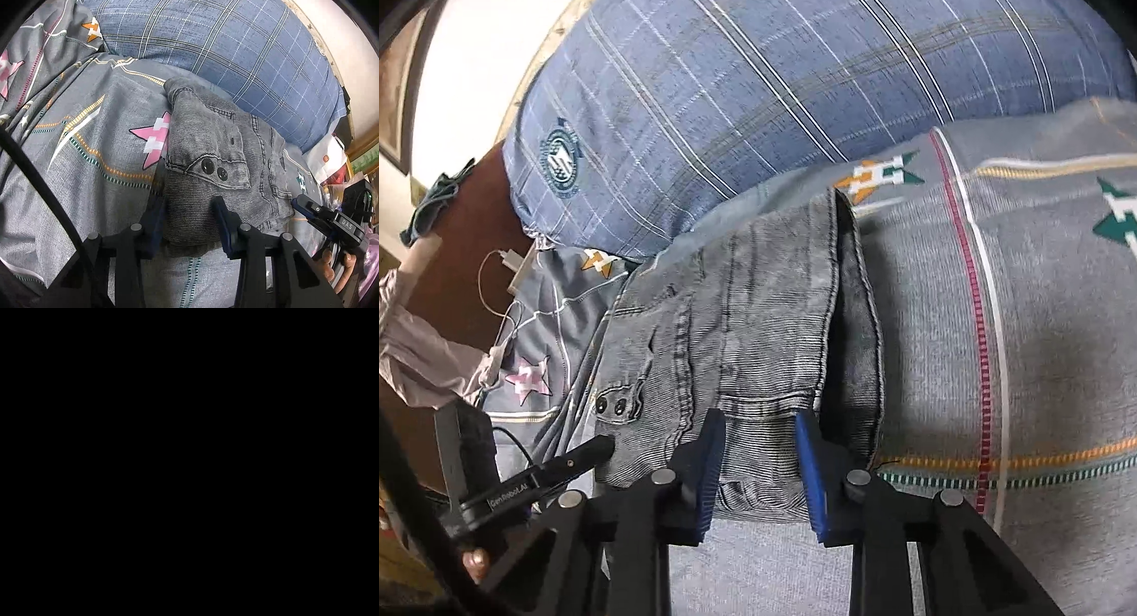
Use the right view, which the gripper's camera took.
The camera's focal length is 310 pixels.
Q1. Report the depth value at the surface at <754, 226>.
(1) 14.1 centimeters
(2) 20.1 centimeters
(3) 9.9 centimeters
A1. (2)

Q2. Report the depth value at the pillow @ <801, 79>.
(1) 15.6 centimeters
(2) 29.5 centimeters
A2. (2)

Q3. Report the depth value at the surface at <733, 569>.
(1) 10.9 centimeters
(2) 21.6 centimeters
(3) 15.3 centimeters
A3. (3)

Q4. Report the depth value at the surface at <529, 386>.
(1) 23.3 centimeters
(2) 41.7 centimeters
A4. (2)

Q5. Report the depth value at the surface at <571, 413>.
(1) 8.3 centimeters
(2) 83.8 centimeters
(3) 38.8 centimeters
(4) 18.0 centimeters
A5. (3)

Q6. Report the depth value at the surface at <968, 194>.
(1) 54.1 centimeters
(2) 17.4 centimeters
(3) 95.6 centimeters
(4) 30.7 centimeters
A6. (2)

